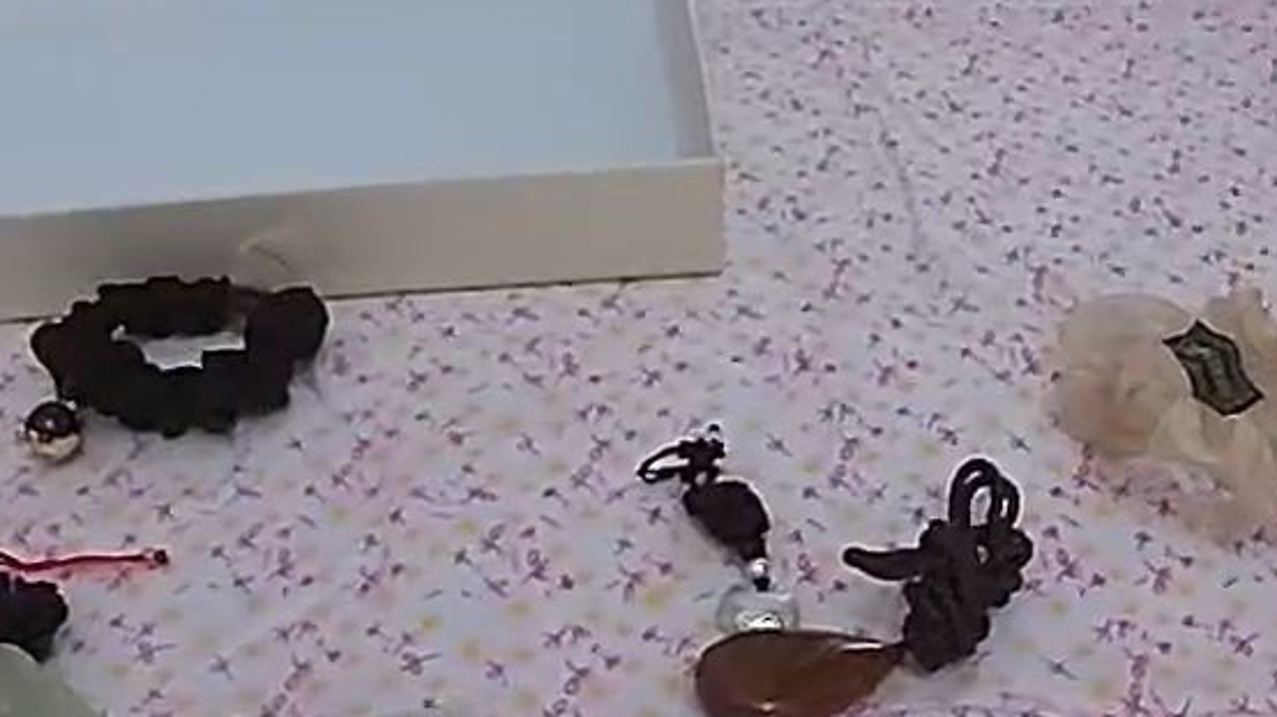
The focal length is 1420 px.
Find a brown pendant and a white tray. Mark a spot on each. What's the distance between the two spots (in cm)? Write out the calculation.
Brown pendant: at (761, 678), depth ≈ 26.1 cm
White tray: at (429, 74), depth ≈ 45.6 cm
Offset in the image plane ≈ 19.3 cm
Depth offset = 45.6 - 26.1 = 19.5 cm
Straight-line distance = √(offset in the image plane² + depth offset²) = √(19.3² + 19.5²) = 27.4 cm
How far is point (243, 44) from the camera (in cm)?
47.5
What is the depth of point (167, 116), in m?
0.436
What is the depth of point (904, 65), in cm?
47.2
